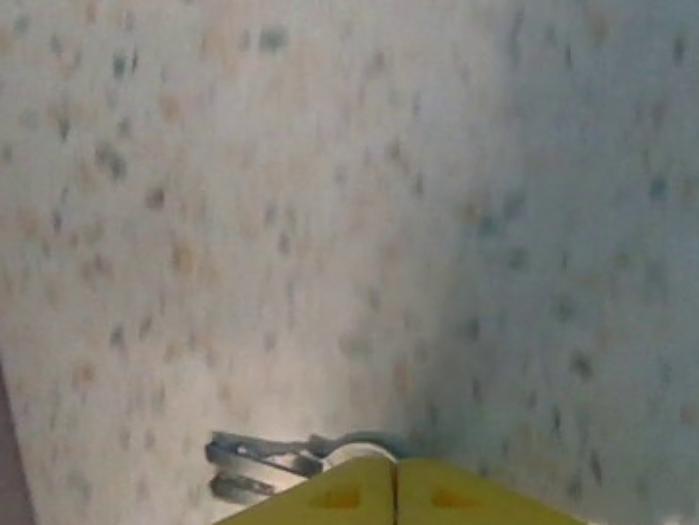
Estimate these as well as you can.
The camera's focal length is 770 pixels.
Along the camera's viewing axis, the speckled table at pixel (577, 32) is 0.078 metres out.
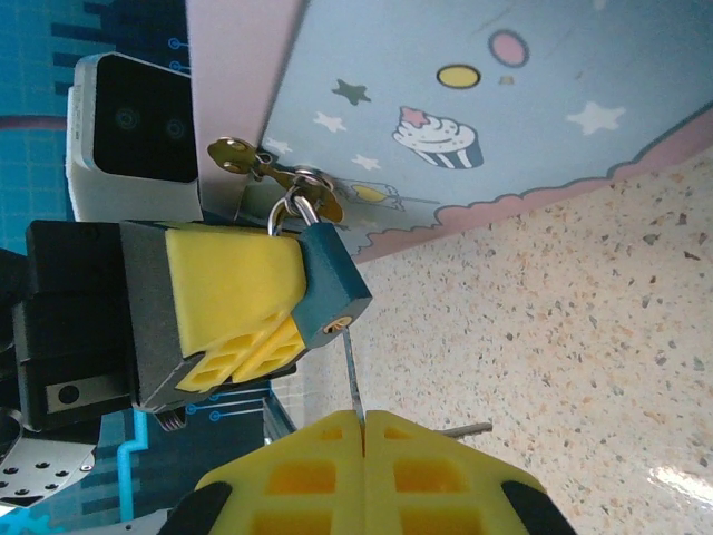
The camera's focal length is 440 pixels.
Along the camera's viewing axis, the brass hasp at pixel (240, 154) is 0.104 metres out.
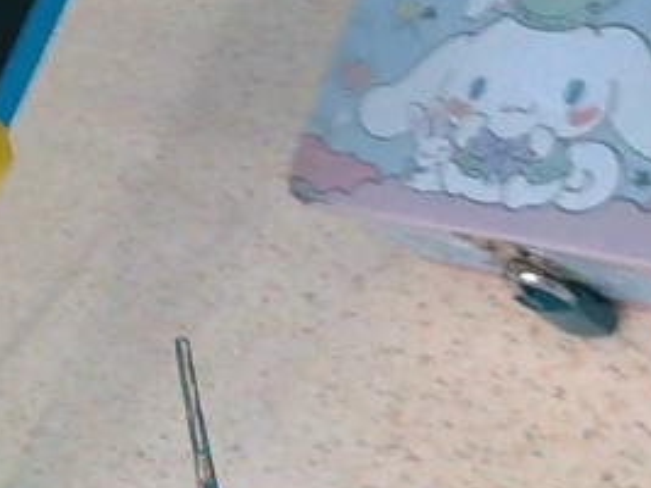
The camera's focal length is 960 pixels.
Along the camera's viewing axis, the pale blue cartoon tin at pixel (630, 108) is 0.265 metres out.
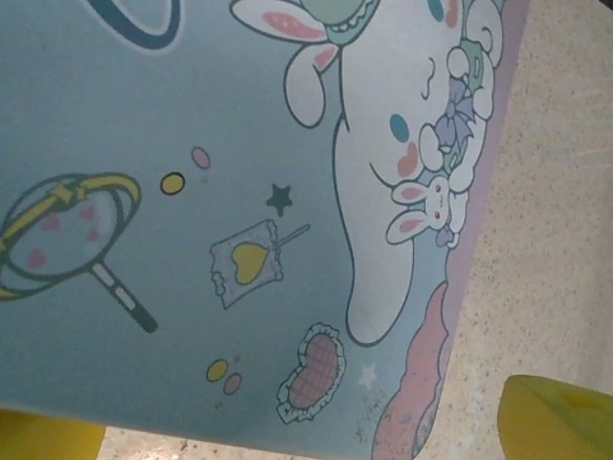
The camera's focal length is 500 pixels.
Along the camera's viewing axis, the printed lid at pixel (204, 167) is 0.076 metres out.
